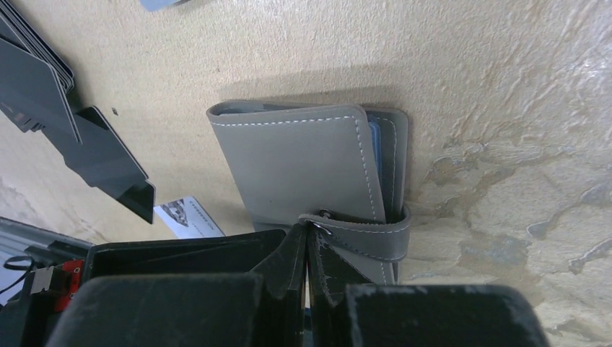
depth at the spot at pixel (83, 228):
327 millimeters
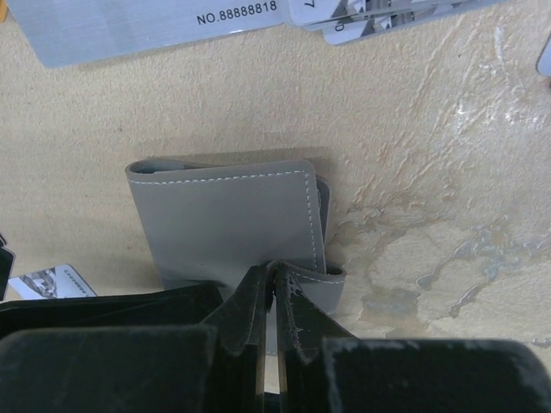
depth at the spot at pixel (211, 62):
126 millimeters
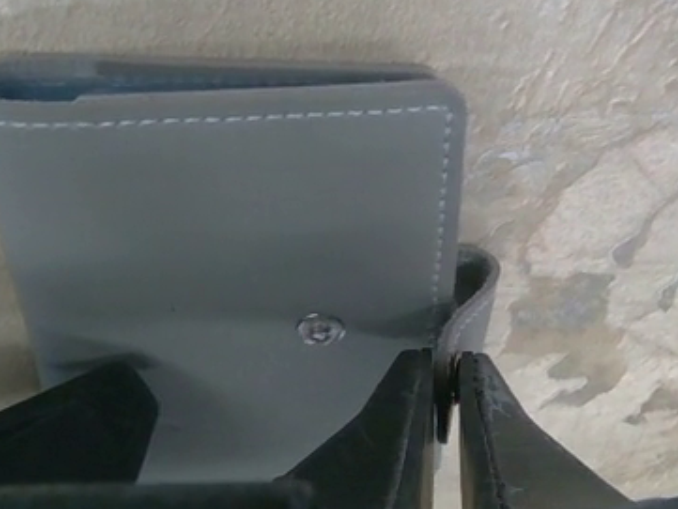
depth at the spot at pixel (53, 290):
147 millimeters
